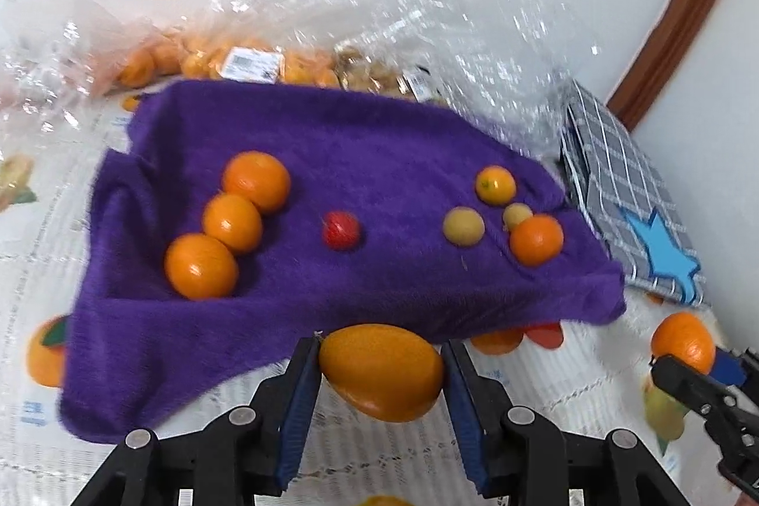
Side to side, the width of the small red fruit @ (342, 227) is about 2.1 cm.
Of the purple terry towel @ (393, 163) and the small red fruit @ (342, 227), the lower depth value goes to the small red fruit.
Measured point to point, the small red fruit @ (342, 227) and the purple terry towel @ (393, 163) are 11.0 cm apart.
